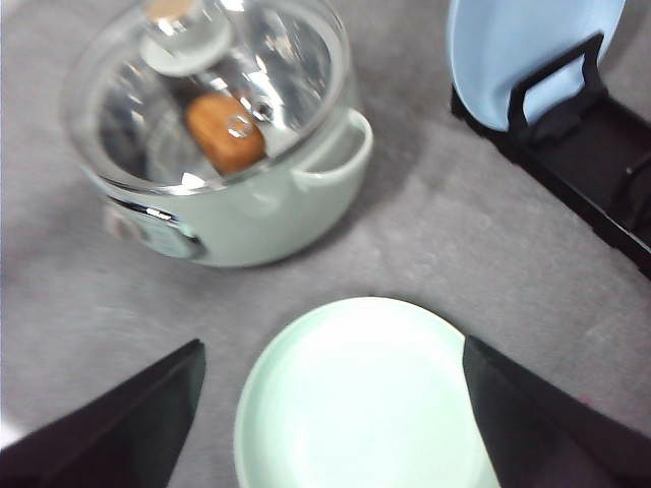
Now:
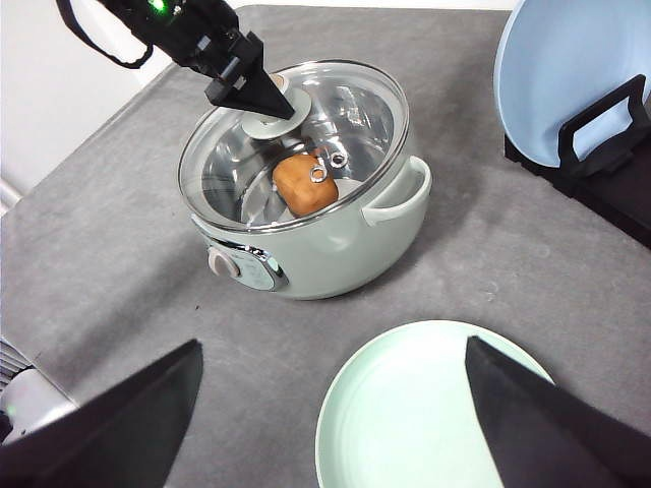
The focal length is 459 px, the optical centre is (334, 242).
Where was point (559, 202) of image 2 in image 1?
[503, 169]
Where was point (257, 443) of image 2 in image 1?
hidden
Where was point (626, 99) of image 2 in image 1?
[580, 57]
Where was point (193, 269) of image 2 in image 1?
[92, 224]
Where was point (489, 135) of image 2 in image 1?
[435, 86]
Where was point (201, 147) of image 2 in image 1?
[91, 80]
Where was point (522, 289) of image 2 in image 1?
[460, 262]
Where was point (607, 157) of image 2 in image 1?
[556, 122]
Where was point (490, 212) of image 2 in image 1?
[432, 176]
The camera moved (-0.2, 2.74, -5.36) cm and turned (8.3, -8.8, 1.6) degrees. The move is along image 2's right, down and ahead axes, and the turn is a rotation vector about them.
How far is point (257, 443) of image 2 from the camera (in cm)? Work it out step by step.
Same point in image 1: hidden, so can't triangulate
Estimated depth ≈ 42.4 cm
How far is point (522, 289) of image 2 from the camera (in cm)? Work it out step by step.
Same point in image 1: (460, 262)
Lens distortion: small
Without the rotation = (460, 262) rotated by (-8.3, 8.8, -1.6) degrees = (544, 328)
Shift in y = 328 - 289 = 39 px
Pixels from centre = 328 - 242 = 86 px
Depth = (focal length * move down - pixels from centre * move ahead) / shift = (459 * 2.74 - 86 * (-5.36)) / 39 = (1257.66 - (-460.96)) / 39 = 1718.62 / 39 = 44.1 cm
